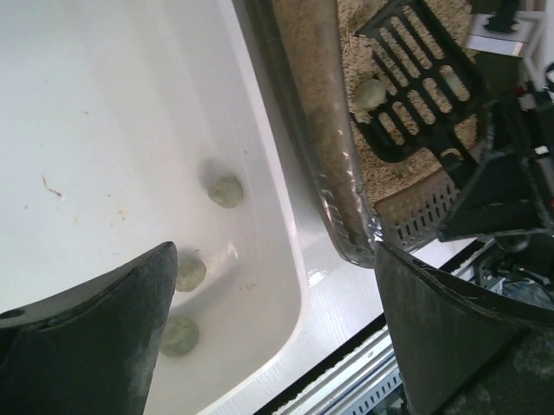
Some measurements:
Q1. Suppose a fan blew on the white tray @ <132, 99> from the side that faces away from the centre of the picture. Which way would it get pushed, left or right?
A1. right

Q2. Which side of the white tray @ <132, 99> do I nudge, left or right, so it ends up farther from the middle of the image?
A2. right

